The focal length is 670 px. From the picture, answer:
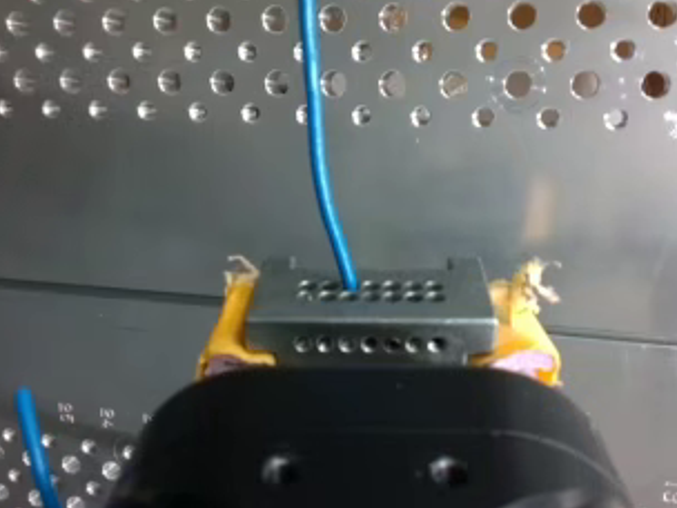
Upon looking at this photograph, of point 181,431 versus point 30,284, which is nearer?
point 181,431

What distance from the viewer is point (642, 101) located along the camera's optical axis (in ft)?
0.66

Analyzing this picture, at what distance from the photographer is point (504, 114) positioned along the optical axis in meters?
0.21

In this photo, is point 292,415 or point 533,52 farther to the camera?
point 533,52

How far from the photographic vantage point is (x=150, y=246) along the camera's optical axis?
0.26 m

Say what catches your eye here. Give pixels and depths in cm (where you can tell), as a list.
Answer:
- connector (366, 313): 11.5 cm
- cable (321, 152)

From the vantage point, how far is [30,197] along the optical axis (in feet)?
0.88

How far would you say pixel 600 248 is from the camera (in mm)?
213

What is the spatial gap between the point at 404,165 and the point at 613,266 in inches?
2.99

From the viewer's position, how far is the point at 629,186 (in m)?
0.21

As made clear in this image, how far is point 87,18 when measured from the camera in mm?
244

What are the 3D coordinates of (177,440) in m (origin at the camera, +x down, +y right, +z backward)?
(0.022, -0.019, -0.079)

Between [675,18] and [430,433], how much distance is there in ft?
0.56

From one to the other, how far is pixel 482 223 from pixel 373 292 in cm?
11.1

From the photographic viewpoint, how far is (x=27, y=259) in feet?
0.91

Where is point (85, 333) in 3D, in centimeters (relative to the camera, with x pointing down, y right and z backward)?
(3.2, -10.3, -27.8)

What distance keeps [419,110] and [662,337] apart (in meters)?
0.11

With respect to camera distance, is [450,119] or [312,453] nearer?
[312,453]
